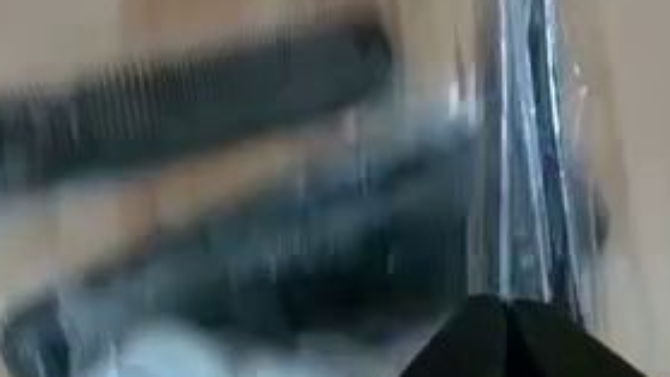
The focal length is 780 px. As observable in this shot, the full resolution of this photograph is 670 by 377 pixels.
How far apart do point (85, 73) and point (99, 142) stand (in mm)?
22

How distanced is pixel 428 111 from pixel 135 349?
0.092 meters

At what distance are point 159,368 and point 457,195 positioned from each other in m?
0.081

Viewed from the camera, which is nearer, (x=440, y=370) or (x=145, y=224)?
(x=440, y=370)

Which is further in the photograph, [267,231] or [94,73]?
[94,73]

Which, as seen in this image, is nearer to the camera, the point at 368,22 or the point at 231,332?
the point at 231,332

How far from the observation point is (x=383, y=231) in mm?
192

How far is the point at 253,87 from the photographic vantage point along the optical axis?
211mm

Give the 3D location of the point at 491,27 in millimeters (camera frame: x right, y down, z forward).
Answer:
(42, -43, 207)

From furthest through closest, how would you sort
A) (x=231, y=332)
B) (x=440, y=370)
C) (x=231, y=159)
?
1. (x=231, y=159)
2. (x=231, y=332)
3. (x=440, y=370)

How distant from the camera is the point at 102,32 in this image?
0.222 metres

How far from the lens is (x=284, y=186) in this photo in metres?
0.202

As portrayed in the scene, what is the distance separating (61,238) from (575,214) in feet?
0.430

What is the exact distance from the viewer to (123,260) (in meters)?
0.202

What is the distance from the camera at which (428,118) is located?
0.663ft

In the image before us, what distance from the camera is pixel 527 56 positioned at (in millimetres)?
203

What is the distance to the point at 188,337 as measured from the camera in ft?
0.611

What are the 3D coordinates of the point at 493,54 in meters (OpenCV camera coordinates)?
(0.043, -0.036, 0.205)

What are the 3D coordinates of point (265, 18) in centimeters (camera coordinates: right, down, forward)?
(-1.8, -4.6, 21.7)

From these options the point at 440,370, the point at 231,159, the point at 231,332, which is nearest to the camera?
the point at 440,370

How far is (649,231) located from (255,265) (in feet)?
0.321

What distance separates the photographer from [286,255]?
192 millimetres

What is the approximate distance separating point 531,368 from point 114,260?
0.143m
